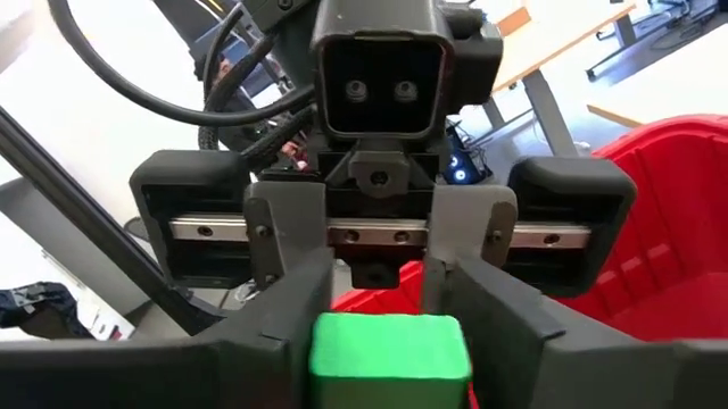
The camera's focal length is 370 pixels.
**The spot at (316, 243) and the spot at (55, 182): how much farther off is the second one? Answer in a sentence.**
Behind the spot at (316, 243), at a greater camera distance, sits the spot at (55, 182), by 358 millimetres.

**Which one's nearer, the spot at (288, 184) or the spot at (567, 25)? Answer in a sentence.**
Out of the spot at (288, 184) and the spot at (567, 25), closest to the camera is the spot at (288, 184).

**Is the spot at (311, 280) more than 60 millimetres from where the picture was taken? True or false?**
true

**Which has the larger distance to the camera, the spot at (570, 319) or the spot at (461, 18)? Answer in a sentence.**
As for the spot at (570, 319) and the spot at (461, 18), the farther away is the spot at (461, 18).

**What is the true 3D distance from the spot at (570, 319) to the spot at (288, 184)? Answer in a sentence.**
The spot at (288, 184) lies at a distance from the spot at (570, 319) of about 97 millimetres.

